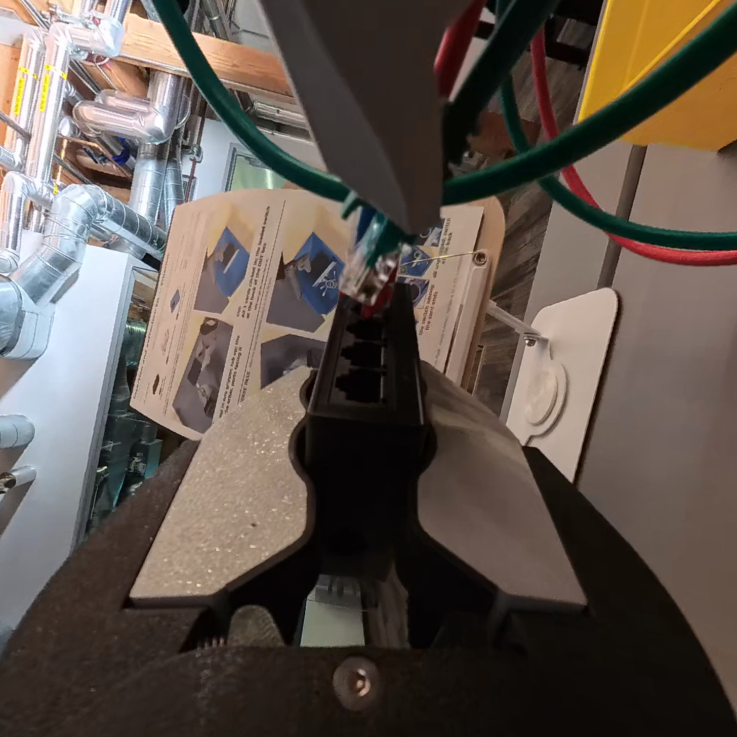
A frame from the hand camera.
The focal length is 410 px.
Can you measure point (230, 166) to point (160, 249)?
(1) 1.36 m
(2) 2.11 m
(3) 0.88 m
(1) 1.36 m
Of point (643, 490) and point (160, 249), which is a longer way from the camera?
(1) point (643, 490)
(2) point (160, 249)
(2) point (160, 249)
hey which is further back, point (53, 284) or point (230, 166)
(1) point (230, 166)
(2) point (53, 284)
(1) point (230, 166)
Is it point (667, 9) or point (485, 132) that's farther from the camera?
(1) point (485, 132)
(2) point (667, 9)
(1) point (485, 132)
